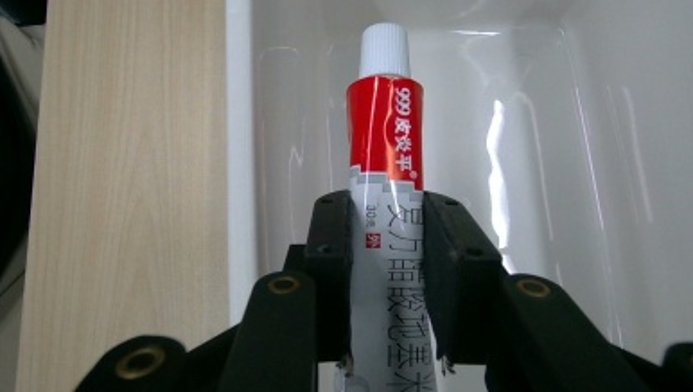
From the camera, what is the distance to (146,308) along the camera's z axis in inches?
8.71

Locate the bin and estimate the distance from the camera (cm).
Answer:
[541,114], 23.2 cm

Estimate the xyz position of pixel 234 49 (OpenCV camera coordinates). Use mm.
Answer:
(-31, -40, 107)

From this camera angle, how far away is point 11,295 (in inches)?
11.87

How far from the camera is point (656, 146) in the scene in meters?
0.200

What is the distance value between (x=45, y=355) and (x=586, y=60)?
1.175 feet

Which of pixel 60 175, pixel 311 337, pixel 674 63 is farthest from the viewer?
pixel 60 175

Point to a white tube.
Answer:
[385, 159]

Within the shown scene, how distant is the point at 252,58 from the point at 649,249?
0.222 m

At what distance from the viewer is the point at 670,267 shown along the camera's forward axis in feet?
0.646

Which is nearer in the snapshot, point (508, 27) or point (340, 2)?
point (340, 2)

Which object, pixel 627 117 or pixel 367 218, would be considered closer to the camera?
pixel 367 218

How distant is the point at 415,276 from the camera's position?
88 millimetres

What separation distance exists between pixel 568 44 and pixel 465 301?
232mm

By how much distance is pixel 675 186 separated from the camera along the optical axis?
19.2cm

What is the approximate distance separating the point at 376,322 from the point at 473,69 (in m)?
0.201

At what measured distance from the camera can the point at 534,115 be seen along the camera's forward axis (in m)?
0.232

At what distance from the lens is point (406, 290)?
0.281 feet

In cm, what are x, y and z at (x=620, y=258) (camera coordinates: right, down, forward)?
(15.2, 3.4, 21.6)
